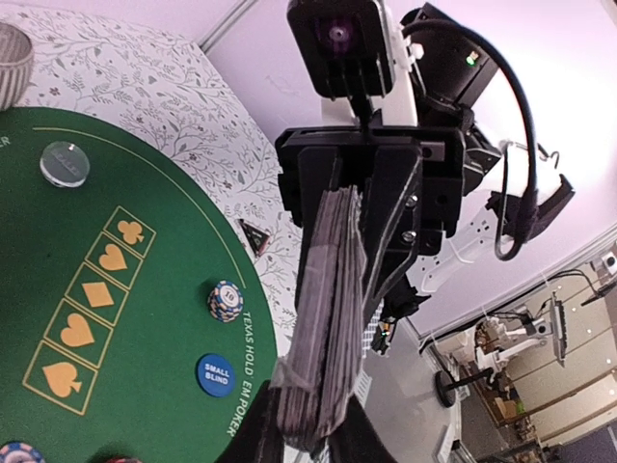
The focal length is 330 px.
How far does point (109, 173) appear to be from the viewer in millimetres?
344

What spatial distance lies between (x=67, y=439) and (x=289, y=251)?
1.484 ft

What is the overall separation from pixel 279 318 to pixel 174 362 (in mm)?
189

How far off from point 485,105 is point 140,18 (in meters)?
0.788

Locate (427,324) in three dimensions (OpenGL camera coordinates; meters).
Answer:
(0.338, -0.270, -0.844)

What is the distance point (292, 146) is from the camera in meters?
0.158

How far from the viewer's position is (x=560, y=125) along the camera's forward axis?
0.571 meters

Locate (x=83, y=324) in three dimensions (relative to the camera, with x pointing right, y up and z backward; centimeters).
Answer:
(-19.6, -8.6, -23.6)

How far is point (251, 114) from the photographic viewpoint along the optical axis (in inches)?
32.86

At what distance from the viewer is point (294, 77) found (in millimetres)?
767

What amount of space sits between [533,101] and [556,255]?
37.9cm

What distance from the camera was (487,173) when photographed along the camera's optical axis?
0.282 metres

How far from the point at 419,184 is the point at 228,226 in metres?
0.373

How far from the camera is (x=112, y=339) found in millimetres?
252

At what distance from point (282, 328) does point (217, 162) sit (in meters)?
0.298

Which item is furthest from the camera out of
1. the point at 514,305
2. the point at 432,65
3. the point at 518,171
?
the point at 514,305

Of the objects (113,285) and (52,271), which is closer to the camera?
(52,271)

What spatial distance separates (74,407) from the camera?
0.622ft

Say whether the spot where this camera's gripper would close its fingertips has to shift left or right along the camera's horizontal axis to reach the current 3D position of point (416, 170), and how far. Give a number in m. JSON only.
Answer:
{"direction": "right", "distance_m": 0.047}

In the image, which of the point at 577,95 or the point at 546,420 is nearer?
the point at 577,95

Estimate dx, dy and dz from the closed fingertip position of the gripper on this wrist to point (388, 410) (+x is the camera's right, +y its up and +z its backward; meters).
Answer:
(0.153, -0.290, -0.443)

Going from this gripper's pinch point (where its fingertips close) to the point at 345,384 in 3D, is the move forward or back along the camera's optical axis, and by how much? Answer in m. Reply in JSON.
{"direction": "back", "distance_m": 0.022}

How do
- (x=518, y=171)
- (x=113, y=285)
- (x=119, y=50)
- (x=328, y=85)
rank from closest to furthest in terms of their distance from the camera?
(x=328, y=85) < (x=113, y=285) < (x=518, y=171) < (x=119, y=50)

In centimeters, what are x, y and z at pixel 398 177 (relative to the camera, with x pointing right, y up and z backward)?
(3.8, 2.1, -13.0)

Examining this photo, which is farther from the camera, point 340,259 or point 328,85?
point 328,85

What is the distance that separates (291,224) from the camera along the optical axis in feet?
2.082

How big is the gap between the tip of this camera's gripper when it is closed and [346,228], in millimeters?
57
